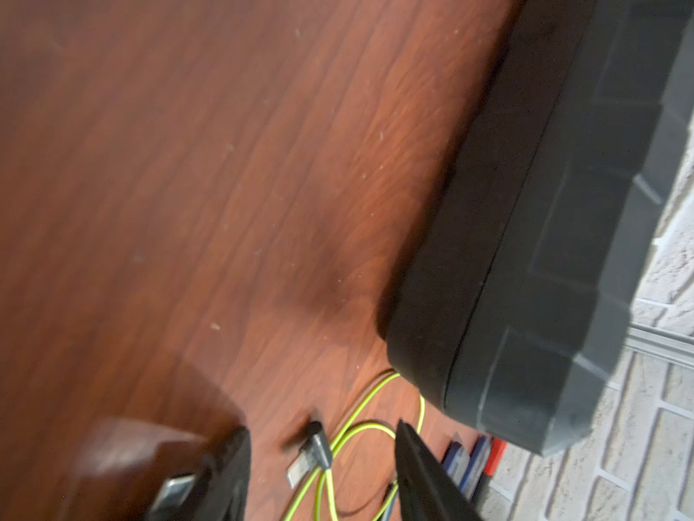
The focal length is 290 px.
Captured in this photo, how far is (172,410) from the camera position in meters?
0.07

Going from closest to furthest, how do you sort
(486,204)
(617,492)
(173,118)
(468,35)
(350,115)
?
(173,118)
(350,115)
(486,204)
(468,35)
(617,492)

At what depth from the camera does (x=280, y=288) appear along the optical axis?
0.304 ft

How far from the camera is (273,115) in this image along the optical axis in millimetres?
79

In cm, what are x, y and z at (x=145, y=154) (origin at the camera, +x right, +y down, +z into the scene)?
(-4.2, -2.1, 5.8)

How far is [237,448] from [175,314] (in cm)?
3.9

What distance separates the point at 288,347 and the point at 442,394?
0.192ft

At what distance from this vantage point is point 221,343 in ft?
0.26

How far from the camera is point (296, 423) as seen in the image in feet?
0.37

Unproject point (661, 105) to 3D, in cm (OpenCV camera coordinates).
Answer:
(10.6, -4.9, 10.9)

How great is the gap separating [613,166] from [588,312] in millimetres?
49

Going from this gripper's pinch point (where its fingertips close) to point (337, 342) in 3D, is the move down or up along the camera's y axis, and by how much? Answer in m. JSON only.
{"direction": "up", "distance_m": 0.020}

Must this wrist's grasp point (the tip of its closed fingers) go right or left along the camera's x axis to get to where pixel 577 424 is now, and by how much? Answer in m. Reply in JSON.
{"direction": "right", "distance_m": 0.080}

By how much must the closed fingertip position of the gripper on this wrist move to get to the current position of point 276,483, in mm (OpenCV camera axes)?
(-21, 29, 17)

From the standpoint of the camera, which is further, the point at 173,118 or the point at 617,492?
the point at 617,492

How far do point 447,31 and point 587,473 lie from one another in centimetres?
72.3

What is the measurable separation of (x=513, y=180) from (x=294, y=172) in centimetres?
8.6

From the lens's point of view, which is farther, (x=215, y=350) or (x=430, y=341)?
(x=430, y=341)

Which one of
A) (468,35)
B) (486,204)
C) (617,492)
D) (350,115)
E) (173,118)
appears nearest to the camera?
(173,118)

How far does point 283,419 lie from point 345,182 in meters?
0.09

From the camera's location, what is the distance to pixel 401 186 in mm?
133

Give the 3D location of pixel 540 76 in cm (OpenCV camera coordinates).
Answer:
(8.2, -7.4, 13.4)

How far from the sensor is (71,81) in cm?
4.8

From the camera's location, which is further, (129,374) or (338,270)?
(338,270)

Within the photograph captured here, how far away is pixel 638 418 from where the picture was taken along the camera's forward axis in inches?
21.77

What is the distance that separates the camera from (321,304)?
109mm

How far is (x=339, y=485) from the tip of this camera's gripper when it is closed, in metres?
0.08
